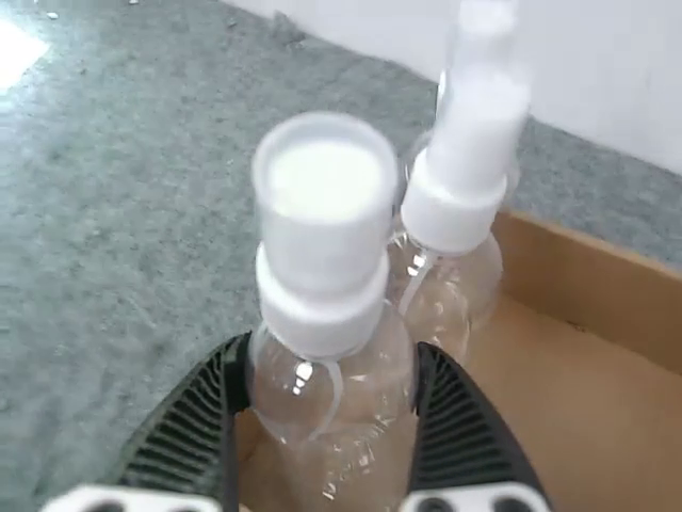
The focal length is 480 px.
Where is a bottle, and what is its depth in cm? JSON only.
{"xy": [445, 258], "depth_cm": 15.0}
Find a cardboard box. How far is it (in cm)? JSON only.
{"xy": [577, 360], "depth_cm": 24.1}
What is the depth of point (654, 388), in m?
0.232
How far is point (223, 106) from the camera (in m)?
0.374
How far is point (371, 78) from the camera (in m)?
0.407
